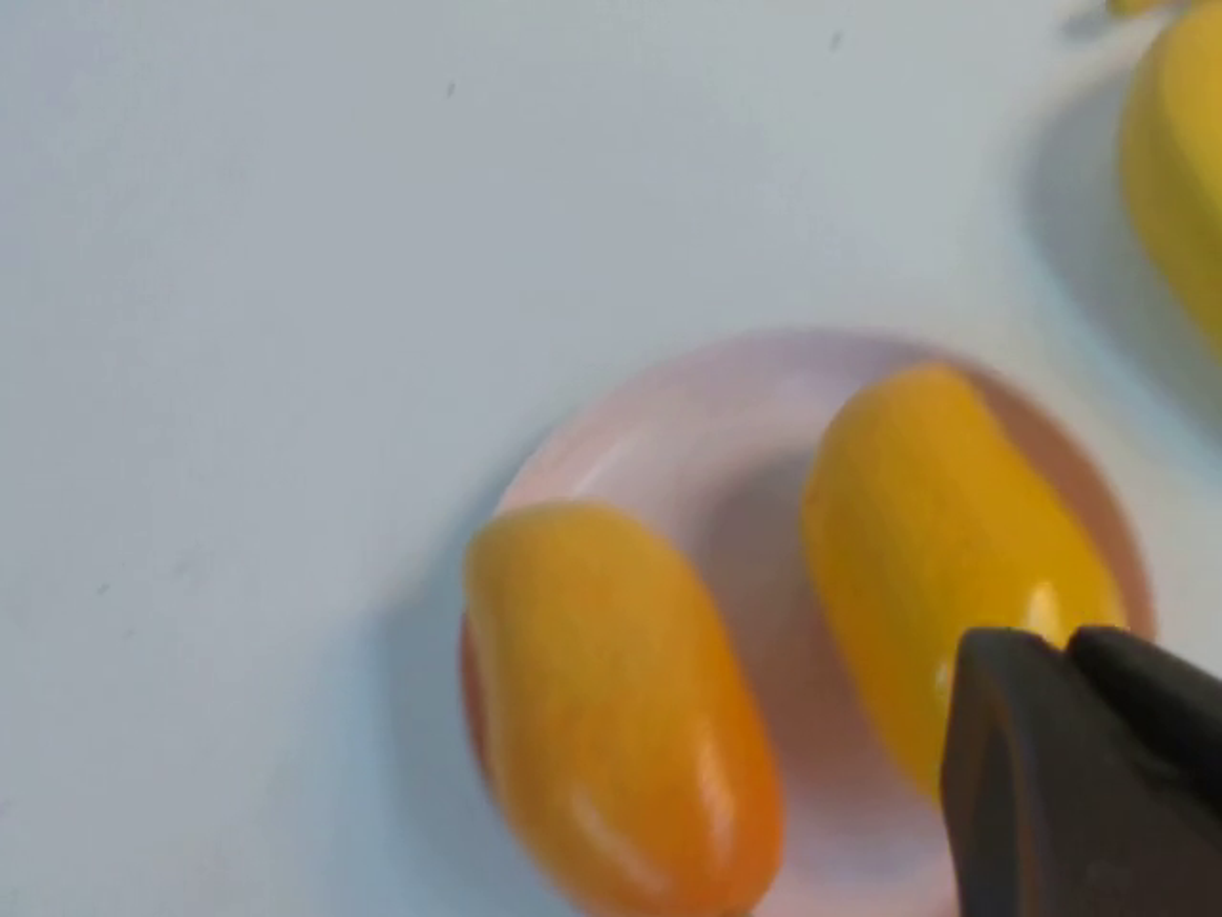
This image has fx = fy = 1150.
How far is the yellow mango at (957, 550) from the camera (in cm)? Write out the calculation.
Actual span ≈ 6.5 cm
Opposite edges: (839, 646), (1046, 480)
Span in the image = √((1046 − 839)² + (646 − 480)²) = 265 px
Distance from the camera = focal length × actual span ÷ span in the image = 1150 × 6.5 ÷ 265 = 28.2 cm
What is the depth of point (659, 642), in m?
0.273
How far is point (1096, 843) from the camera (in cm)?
7.2
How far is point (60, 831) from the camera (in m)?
0.350
